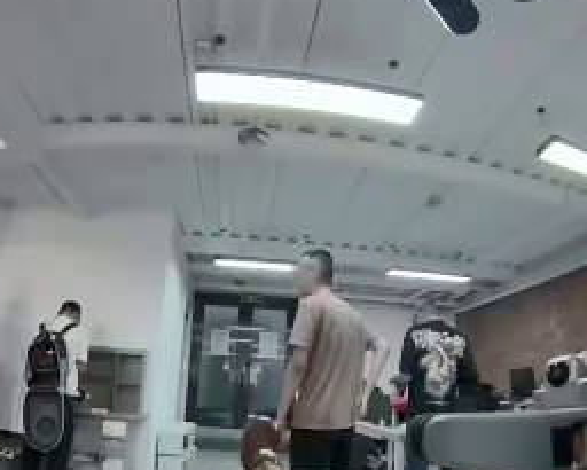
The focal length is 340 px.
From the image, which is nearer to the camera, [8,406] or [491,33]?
[491,33]

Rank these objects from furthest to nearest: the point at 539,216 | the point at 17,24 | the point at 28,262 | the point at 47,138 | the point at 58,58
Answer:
the point at 539,216 > the point at 28,262 > the point at 47,138 > the point at 58,58 > the point at 17,24

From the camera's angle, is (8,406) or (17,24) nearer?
(17,24)

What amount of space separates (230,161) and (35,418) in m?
2.782

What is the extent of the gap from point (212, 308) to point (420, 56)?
4.440 m

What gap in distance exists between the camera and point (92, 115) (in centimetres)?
252.1

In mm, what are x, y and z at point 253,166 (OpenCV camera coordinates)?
(-368, -651, 3268)

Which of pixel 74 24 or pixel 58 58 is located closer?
pixel 74 24

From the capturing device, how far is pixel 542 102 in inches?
92.74

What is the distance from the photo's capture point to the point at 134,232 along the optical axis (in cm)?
364.6

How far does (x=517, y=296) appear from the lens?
5.273 m

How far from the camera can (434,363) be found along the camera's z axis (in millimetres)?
2167

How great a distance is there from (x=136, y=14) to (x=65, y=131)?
1254 millimetres

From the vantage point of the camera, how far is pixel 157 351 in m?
3.172

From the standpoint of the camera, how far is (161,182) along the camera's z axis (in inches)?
136.00

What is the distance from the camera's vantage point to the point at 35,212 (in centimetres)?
355.4

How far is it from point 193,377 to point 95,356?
88.97 inches

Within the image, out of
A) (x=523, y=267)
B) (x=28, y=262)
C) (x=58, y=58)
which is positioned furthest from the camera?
(x=523, y=267)

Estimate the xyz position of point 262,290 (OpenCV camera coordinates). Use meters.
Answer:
(-0.480, 0.852, 5.343)

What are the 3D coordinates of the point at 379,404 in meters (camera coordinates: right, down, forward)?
(0.816, 1.514, 2.869)

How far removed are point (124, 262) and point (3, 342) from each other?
5.430 feet

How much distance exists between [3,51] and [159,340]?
9.231 ft

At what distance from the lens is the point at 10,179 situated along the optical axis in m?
3.146
